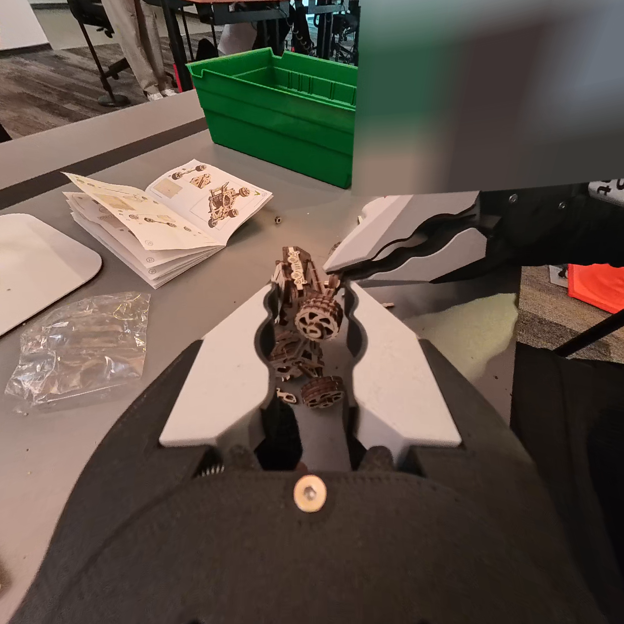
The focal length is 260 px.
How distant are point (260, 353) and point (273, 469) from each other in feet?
0.411

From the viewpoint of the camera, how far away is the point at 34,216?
0.305 m

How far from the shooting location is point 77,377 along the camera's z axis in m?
0.194

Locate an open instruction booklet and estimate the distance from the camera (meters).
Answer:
[169,216], 0.299 meters

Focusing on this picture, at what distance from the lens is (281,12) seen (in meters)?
2.089

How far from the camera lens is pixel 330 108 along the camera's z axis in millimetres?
320

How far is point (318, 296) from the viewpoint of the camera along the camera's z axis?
0.128 meters

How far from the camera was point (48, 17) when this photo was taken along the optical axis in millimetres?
3204

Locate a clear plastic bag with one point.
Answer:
(81,344)

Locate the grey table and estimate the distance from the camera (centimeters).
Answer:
[202, 277], 27.2 centimeters

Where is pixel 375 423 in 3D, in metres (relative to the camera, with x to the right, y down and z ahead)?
(0.016, 0.028, 0.066)

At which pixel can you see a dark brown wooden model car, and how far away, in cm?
(304, 297), 13.1 cm

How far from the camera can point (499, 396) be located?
0.217m

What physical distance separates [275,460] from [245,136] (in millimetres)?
458

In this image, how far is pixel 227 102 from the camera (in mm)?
388

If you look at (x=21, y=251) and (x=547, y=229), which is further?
(x=21, y=251)

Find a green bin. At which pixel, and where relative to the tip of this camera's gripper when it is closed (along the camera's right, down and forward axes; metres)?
(280, 111), offset (-0.043, -0.257, 0.205)

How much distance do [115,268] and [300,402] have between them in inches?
9.25

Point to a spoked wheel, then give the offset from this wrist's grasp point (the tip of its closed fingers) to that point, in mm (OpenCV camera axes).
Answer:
(319, 320), offset (3, 20, -25)

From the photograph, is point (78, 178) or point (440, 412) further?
point (78, 178)

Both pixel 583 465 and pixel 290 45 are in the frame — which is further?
pixel 290 45

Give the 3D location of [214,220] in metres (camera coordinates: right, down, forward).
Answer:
(-0.115, -0.109, 0.311)

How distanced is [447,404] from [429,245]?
121mm
